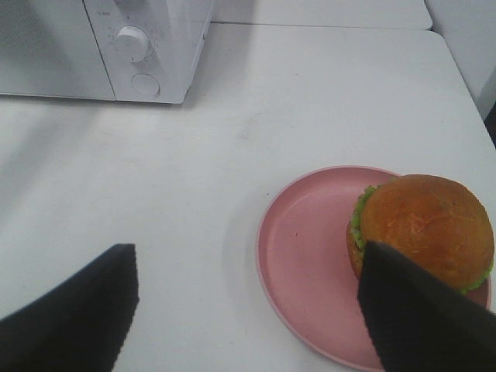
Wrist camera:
> What advance is still needed to bring the fingertips level with the burger? Answer in a sentence.
That'd be 0.151m.
> gripper to the round pink plate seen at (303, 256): go left or go right? Tell me briefly.
Right, no doubt.
> What forward advance puts the fingertips level with the round pink plate? Tell me briefly.
Roughly 0.226m.
> State whether the burger appears left or right of the gripper. Tell me briefly.
Right, as far as I can tell.
